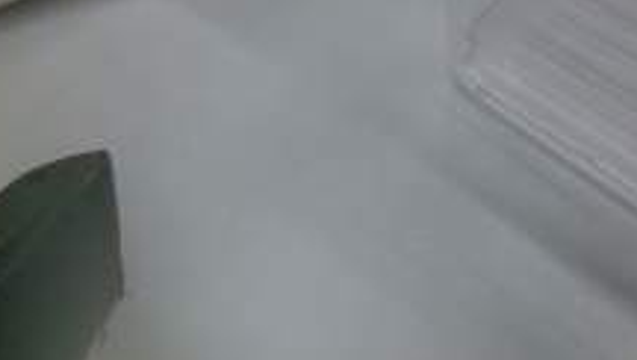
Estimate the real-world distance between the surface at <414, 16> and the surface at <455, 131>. 4.3 cm
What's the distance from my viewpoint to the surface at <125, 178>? 19.9 cm
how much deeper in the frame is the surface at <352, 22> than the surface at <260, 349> 3.3 cm
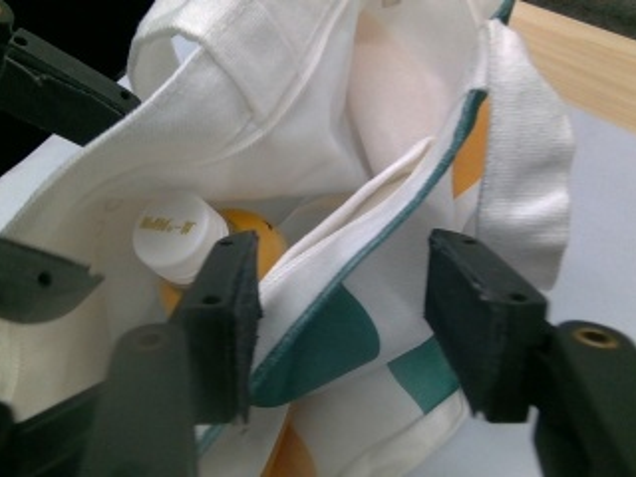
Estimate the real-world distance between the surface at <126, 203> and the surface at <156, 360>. 10.4 cm
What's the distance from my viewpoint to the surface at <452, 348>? 9.2 cm
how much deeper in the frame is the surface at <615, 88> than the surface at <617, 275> 7.5 cm
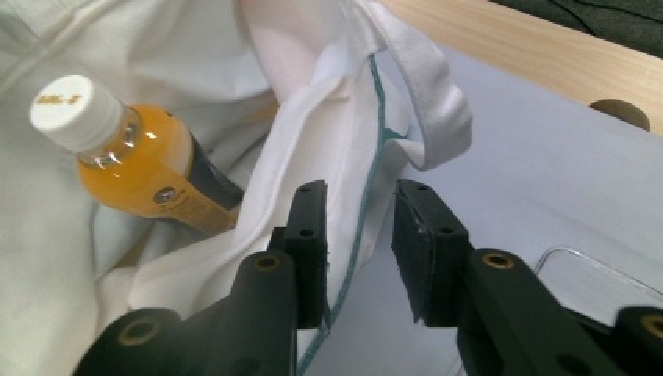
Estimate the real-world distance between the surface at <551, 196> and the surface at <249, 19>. 25.3 cm
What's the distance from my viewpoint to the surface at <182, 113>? 24.5 cm
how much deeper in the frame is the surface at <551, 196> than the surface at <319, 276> 17.7 cm
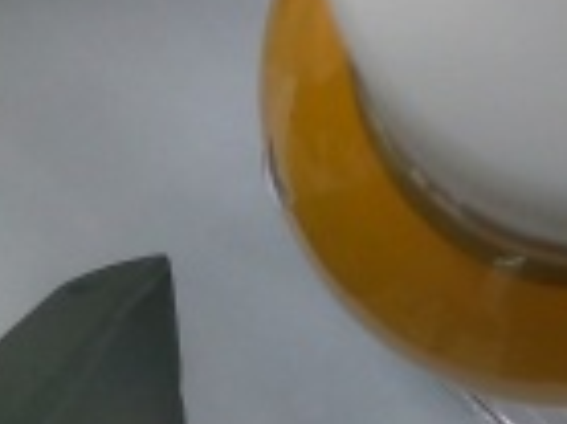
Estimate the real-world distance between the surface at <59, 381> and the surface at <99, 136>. 16.1 cm
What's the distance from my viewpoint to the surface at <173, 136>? 22.6 cm
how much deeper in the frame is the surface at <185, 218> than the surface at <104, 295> 13.3 cm
